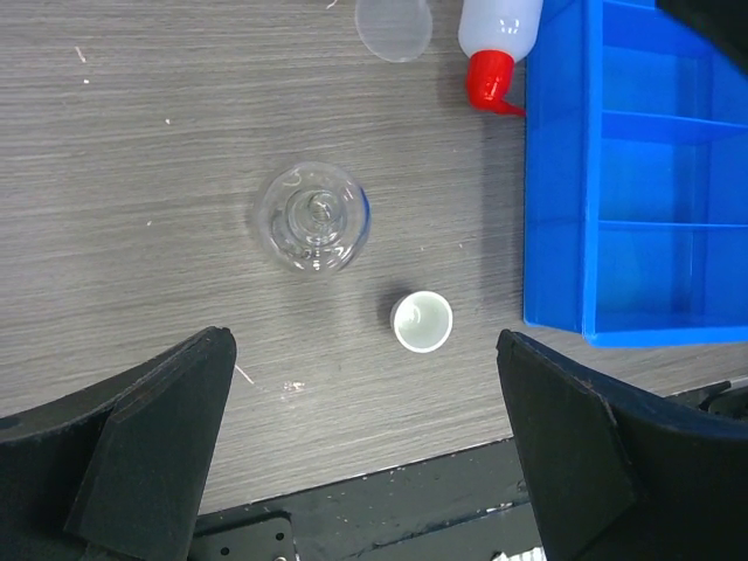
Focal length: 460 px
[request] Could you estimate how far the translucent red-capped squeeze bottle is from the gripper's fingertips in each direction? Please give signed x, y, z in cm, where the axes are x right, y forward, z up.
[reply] [9.3, 18.3, 19.9]
